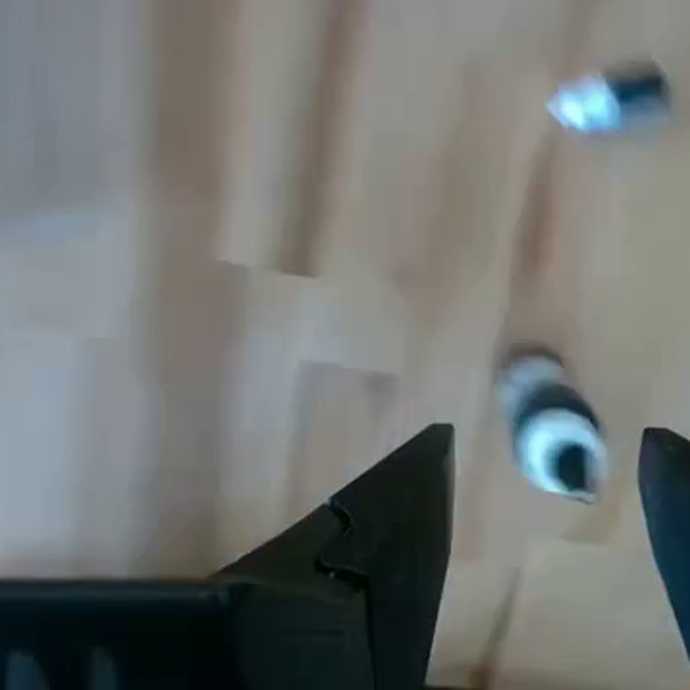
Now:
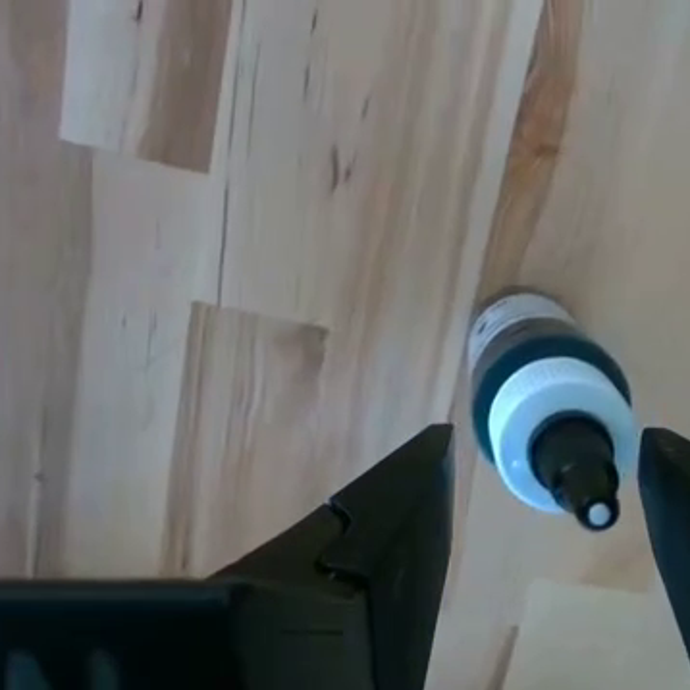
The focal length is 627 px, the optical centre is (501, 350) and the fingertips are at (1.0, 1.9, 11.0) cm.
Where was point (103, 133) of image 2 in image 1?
[247, 255]
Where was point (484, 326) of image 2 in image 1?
[510, 380]
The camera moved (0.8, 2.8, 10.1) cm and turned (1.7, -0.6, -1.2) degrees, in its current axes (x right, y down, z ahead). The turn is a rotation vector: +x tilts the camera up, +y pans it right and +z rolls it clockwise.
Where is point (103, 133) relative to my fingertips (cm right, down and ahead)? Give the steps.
Same point in image 1: (247, 255)
Lens distortion: small
Corrected for the turn = (247, 255) rotated by (-1.7, 0.6, 1.2) degrees = (257, 269)
Shift in x = 257 - 103 = 154 px
Pixels from centre = 257 - 501 = -244 px
Depth = (focal length · move right - pixels from centre · move ahead) / shift = (627 · 0.8 - (-244) · 10.1) / 154 = (501.6 - (-2464.4)) / 154 = 2966 / 154 = 19.3 cm
Right of the camera ≈ -12.5 cm
Down from the camera ≈ -6.7 cm
Offset = (right, down, depth) - fingertips = (-12.5, -6.7, 19.3) - (1.0, 1.9, 11.0) = (-13.5, -8.6, 8.3) cm
Between the fingers? no
